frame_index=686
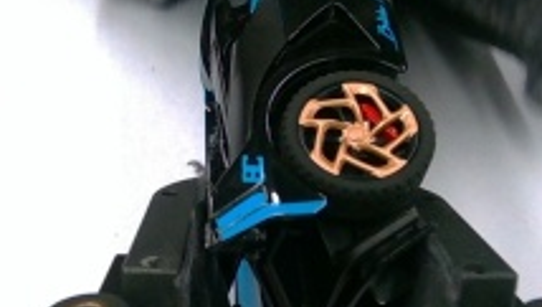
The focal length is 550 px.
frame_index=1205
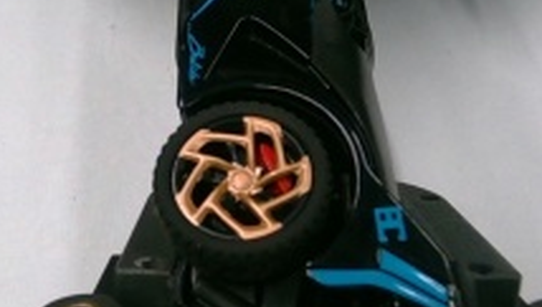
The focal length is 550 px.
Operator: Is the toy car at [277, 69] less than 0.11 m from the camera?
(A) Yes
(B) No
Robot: (A)
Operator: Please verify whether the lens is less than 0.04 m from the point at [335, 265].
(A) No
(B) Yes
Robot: (A)
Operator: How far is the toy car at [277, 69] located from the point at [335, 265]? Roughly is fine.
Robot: 0.03 m
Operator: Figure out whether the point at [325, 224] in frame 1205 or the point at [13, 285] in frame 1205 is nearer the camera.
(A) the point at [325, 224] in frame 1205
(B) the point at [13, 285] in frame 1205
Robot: (A)
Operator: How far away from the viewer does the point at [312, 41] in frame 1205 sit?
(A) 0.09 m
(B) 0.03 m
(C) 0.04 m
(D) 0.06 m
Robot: (A)
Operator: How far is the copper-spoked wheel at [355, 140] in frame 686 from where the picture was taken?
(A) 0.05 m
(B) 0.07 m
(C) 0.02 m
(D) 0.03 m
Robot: (B)
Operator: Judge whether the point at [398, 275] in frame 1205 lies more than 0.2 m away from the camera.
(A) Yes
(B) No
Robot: (B)
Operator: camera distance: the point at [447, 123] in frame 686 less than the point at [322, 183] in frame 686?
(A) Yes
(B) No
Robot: (B)
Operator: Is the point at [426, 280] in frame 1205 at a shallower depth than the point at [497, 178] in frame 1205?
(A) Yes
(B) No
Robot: (A)
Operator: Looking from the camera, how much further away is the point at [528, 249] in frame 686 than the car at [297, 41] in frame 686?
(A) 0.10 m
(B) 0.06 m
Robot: (B)
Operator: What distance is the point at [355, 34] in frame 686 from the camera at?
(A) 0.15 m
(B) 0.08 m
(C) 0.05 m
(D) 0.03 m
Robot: (B)
